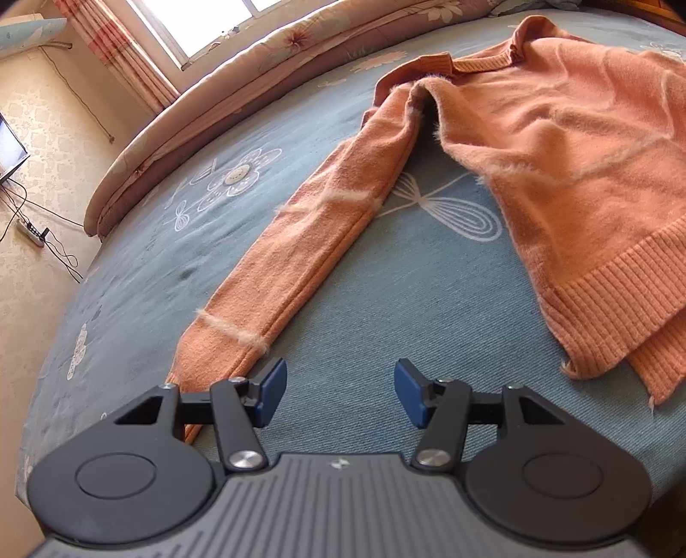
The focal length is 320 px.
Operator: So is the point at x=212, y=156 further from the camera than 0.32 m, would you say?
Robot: Yes
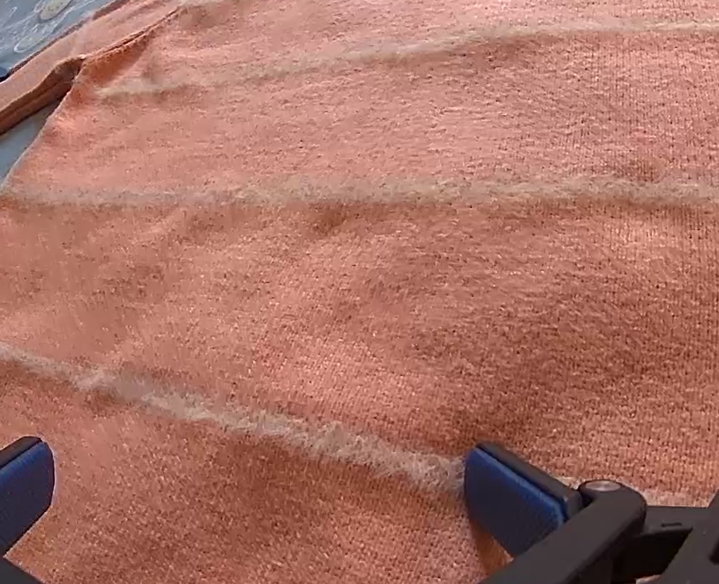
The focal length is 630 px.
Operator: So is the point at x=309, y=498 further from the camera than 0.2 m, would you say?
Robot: No
